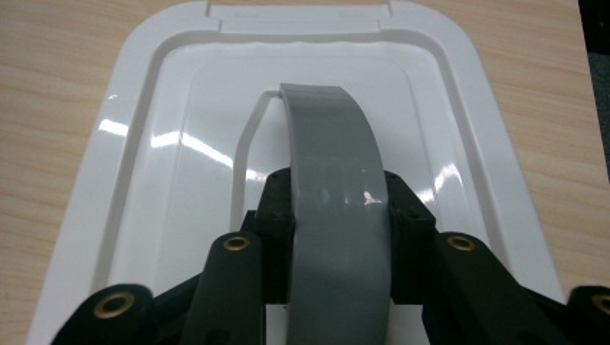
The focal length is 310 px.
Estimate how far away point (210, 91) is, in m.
0.149
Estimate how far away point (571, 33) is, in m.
0.167
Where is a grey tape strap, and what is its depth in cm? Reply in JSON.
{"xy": [340, 279], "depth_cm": 7.1}
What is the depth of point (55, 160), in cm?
13.4
